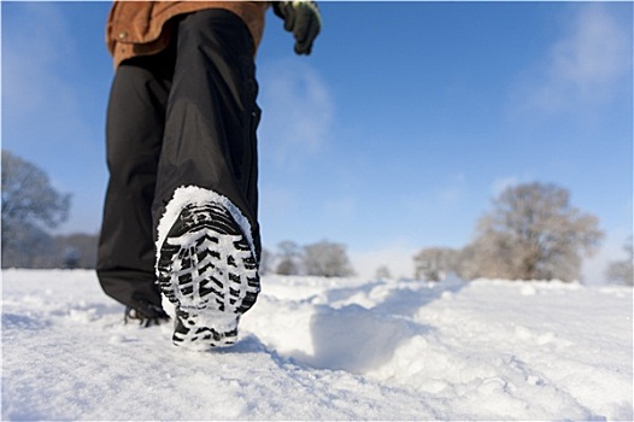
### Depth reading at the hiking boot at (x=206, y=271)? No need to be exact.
Close to 93 centimeters.

